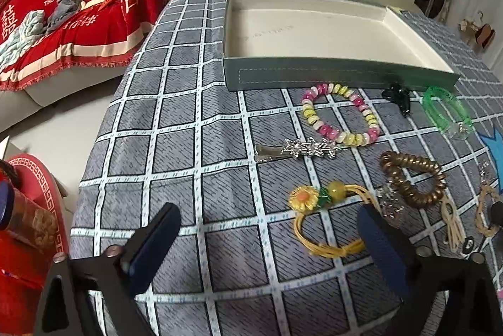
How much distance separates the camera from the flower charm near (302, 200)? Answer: 12.8 cm
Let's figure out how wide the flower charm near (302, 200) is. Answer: 1.8 cm
